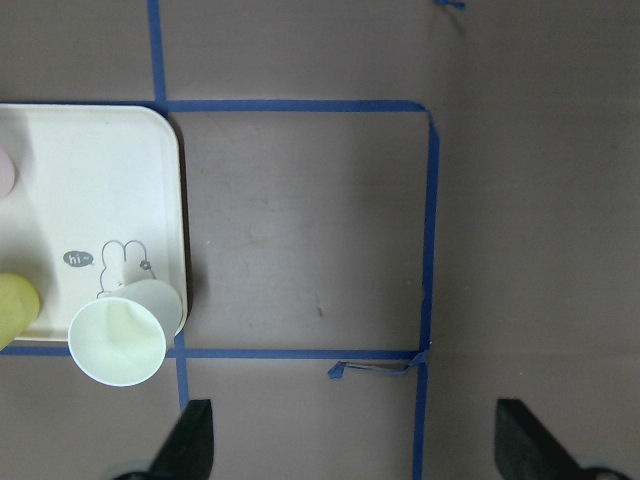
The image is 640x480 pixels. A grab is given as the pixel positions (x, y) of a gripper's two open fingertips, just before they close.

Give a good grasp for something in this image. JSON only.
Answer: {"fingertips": [[90, 291], [171, 362]]}

